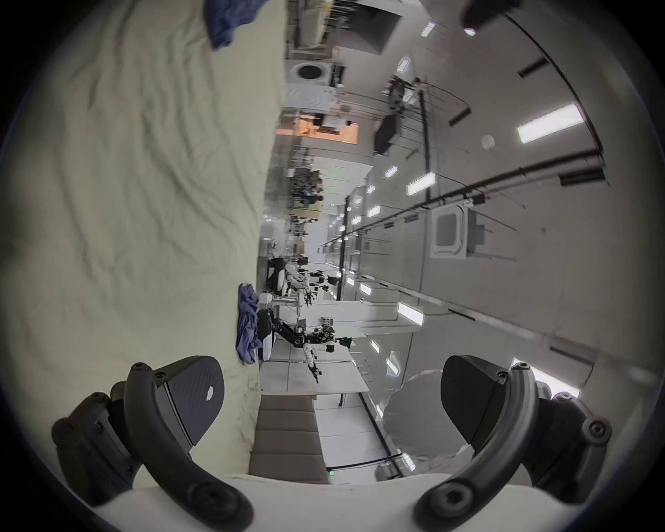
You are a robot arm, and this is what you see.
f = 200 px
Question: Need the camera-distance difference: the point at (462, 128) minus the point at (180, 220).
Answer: 14.0 feet

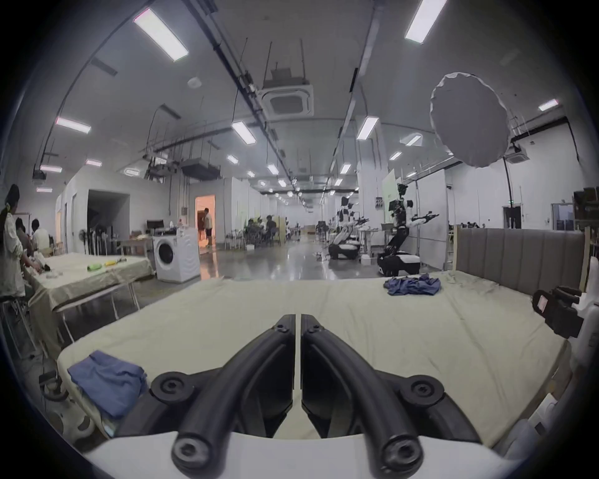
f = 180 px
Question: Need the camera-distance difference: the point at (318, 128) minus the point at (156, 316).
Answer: 19.9 feet

